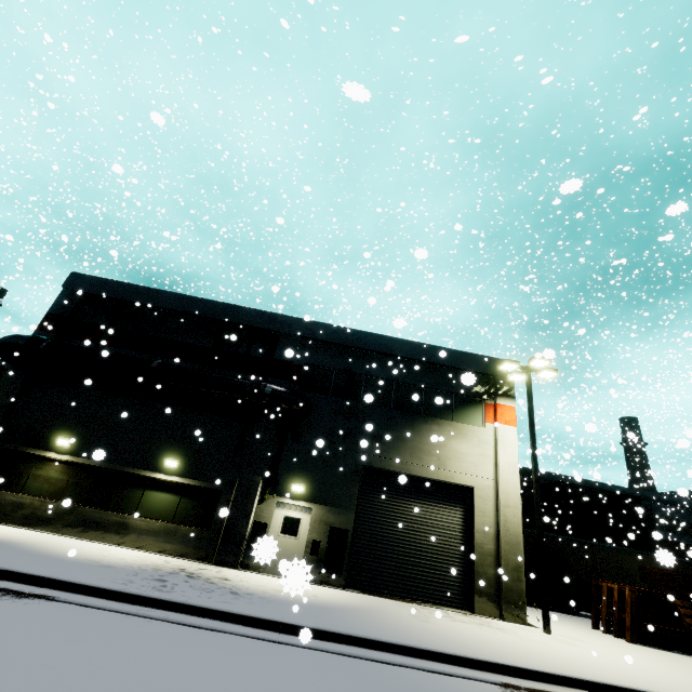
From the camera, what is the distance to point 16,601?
21.0ft

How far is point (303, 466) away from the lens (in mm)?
14797

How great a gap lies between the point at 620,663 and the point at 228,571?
38.2 feet

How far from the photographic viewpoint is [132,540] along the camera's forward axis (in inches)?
513

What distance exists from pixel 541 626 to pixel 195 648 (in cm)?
1290

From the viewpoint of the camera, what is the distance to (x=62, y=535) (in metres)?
12.7

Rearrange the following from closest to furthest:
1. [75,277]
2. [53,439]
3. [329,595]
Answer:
[329,595], [53,439], [75,277]

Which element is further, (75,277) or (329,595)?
(75,277)

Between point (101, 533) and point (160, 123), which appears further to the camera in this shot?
point (101, 533)

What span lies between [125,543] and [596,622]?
760 inches

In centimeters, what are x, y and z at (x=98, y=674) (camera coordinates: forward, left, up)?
(455, 325, -432)

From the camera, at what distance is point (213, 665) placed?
5.41 m

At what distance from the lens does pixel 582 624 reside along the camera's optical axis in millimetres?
15078

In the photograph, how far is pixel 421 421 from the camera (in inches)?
639

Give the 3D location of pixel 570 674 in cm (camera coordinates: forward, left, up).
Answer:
(746, -484, -708)

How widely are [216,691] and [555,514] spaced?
3104 centimetres

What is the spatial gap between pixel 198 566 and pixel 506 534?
1184 centimetres

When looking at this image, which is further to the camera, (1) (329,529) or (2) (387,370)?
(2) (387,370)

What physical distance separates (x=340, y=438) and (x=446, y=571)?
671 cm

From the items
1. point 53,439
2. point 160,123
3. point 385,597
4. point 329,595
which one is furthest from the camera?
point 53,439

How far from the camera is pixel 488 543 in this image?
14.2 metres

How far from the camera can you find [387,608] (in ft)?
35.0

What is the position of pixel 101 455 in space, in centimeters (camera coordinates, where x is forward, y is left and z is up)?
(357, 252, -113)
